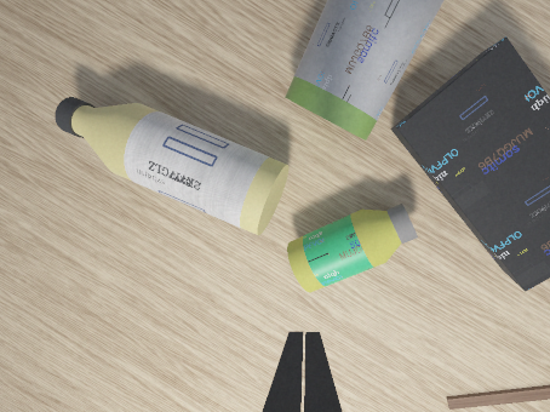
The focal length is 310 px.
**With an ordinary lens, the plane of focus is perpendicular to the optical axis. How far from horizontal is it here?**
roughly 19°

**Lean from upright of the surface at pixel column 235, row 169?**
roughly 53°

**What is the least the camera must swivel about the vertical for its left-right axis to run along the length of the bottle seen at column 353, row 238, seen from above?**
roughly 29°

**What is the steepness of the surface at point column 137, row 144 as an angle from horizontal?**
roughly 14°

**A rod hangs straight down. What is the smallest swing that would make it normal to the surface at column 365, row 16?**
roughly 4°

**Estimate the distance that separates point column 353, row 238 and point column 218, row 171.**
roughly 0.112 m

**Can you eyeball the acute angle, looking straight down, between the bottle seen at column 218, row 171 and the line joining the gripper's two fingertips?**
roughly 20°

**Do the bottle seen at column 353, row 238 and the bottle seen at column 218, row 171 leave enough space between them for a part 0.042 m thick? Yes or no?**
no

